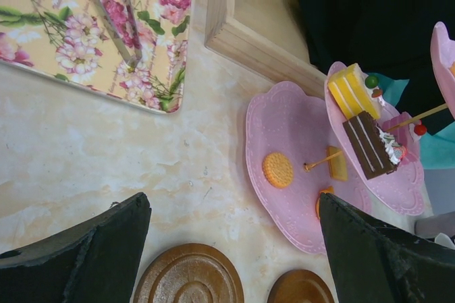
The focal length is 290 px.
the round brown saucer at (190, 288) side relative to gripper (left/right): left
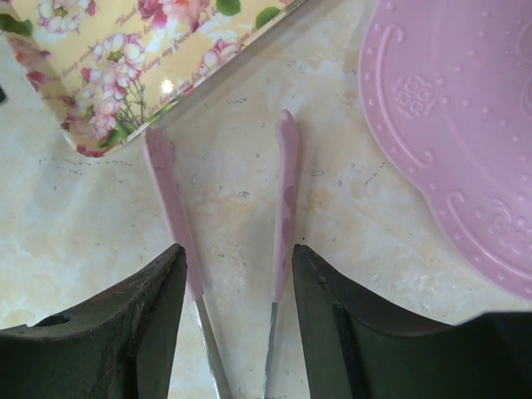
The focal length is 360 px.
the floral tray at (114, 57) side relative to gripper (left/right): left
